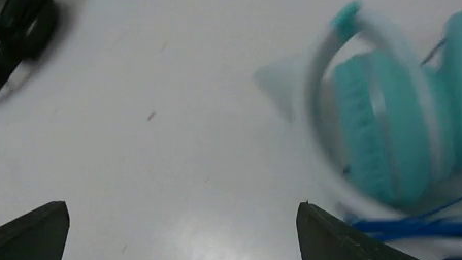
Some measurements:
Taking its longest dimension, the round padded earcup near (385, 128) measures about 0.082 m.
Out of the round padded earcup near (385, 128) and the black headset near (13, 6), the one further from the camera is the black headset.
